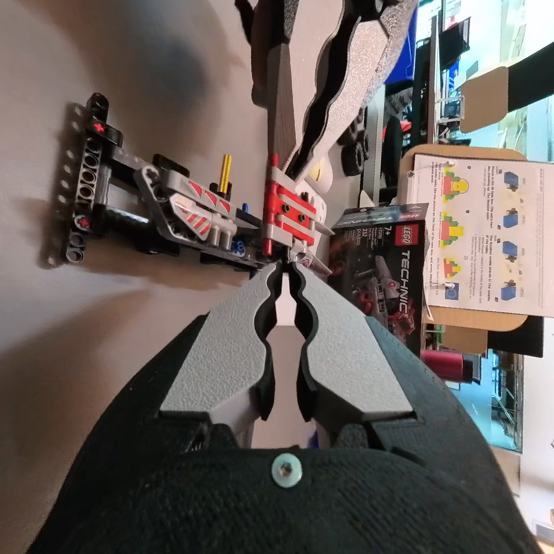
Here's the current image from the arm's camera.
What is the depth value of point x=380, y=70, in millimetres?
~162 millimetres
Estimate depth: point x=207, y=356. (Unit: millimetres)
~78 millimetres
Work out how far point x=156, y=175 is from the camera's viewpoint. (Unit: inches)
~4.9 inches
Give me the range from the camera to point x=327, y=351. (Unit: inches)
~3.1 inches
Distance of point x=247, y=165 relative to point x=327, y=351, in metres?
~0.227 metres
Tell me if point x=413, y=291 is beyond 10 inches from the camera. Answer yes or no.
yes
